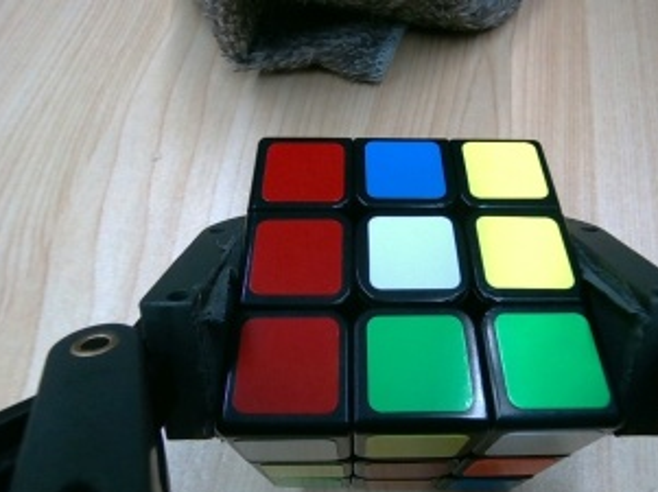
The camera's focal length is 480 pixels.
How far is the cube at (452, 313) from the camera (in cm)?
8.0
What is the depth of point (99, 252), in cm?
15.6
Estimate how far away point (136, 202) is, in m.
0.17
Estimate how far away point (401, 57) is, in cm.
18.8
